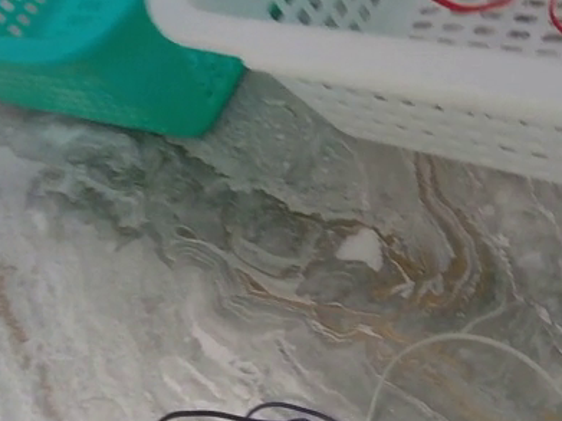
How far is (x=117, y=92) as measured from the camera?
0.844 feet

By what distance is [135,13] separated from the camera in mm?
215

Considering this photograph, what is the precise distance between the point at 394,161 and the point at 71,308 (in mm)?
179

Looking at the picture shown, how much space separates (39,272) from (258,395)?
15.8cm

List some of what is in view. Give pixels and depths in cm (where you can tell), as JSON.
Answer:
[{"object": "table", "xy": [52, 272], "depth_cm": 30.9}, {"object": "red cable", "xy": [467, 7]}, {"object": "white basket", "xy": [309, 40], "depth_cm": 16.1}]

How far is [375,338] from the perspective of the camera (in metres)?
0.219

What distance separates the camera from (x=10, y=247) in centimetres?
33.3

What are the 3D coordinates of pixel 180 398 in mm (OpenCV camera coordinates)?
(-44, 82, 239)

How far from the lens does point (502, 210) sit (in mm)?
225

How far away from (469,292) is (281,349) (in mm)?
80

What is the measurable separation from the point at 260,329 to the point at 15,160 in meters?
0.228

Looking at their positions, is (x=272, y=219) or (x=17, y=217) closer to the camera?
(x=272, y=219)

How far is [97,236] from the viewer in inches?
12.17

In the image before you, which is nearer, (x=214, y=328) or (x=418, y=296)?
(x=418, y=296)

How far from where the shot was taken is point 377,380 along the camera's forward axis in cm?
21.0

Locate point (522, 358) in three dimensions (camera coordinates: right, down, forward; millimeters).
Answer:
(86, 53, 194)

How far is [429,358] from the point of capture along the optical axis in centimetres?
20.6

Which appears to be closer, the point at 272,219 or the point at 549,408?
the point at 549,408
